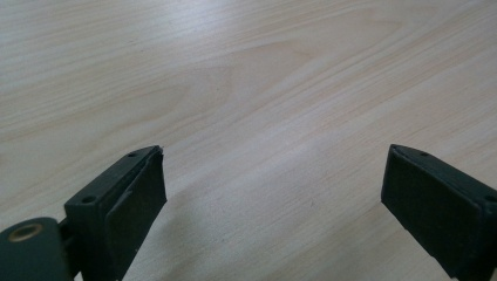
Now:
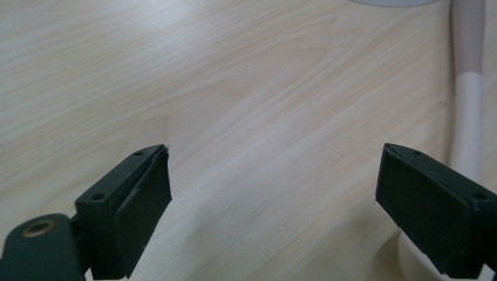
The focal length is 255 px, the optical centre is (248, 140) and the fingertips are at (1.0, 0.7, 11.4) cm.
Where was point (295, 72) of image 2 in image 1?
[367, 40]
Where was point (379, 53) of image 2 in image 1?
[456, 32]
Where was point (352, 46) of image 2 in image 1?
[427, 22]
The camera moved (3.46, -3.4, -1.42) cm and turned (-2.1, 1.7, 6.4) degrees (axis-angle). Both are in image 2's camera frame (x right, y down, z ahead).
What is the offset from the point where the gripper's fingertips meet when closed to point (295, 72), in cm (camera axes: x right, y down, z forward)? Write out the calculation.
Match in image 1: (367, 40)
Lens distortion: small
Without the rotation = (367, 40) rotated by (2.1, -1.7, -6.4) degrees = (347, 18)
Shift in y = 18 - 72 = -54 px
Pixels from centre = 18 - 140 = -122 px
Depth = (focal length · move down - pixels from centre · move ahead) / shift = (255 · (-3.4) - (-122) · (-1.42)) / (-54) = (-867 - 173.24) / (-54) = -1040.24 / (-54) = 19.3 cm
Right of the camera = (x - centre x) · depth / focal length = (295 - 248) · 19.3 / 255 = 3.6 cm
Down from the camera = (y - centre y) · depth / focal length = (72 - 140) · 19.3 / 255 = -5.1 cm
Offset = (right, down, depth) - fingertips = (3.6, -5.1, 19.3) - (1.0, 0.7, 11.4) = (2.6, -5.8, 7.9) cm
If I closed now, would that point be between the fingertips? no
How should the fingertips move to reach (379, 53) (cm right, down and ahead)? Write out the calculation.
Match in image 1: (456, 32)
Lens distortion: small
Without the rotation = (456, 32) rotated by (2.1, -1.7, -6.4) degrees = (434, 1)
Shift in x = 434 - 379 = 55 px
Pixels from centre = 434 - 248 = 186 px
Depth = (focal length · move right - pixels from centre · move ahead) / shift = (255 · 3.46 - 186 · (-1.42)) / 55 = (882.3 - (-264.12)) / 55 = 1146.42 / 55 = 20.8 cm
Right of the camera = (x - centre x) · depth / focal length = (379 - 248) · 20.8 / 255 = 10.7 cm
Down from the camera = (y - centre y) · depth / focal length = (53 - 140) · 20.8 / 255 = -7.1 cm
Offset = (right, down, depth) - fingertips = (10.7, -7.1, 20.8) - (1.0, 0.7, 11.4) = (9.7, -7.8, 9.4) cm
If I closed now, would that point be between the fingertips? no
